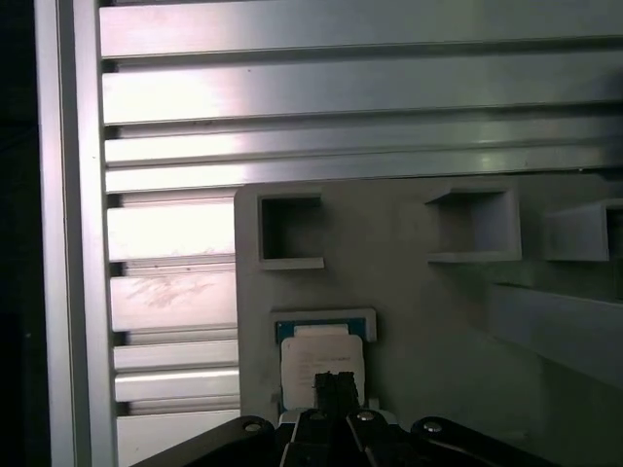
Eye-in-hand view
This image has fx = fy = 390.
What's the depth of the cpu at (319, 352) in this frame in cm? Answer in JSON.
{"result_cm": 20.1}

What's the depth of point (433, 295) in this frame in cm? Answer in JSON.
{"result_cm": 21.8}

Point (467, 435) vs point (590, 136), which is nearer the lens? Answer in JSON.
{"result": "point (467, 435)"}

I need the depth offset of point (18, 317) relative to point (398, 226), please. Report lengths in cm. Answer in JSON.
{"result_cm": 82.0}

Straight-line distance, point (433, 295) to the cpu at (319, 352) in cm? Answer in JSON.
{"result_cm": 7.2}

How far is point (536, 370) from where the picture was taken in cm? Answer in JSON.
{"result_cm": 21.9}

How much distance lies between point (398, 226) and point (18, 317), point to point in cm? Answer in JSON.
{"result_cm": 119.7}

